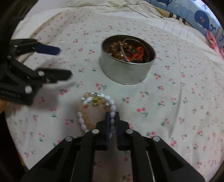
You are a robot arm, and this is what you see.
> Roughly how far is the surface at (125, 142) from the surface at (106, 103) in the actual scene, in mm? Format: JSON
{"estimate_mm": 70}
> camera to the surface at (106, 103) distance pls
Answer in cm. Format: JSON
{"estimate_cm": 12.8}
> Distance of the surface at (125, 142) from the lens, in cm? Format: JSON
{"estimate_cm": 6.7}
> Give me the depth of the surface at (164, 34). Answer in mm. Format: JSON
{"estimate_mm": 256}
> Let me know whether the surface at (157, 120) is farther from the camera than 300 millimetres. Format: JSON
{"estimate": false}
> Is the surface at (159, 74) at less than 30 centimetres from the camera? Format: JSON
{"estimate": true}
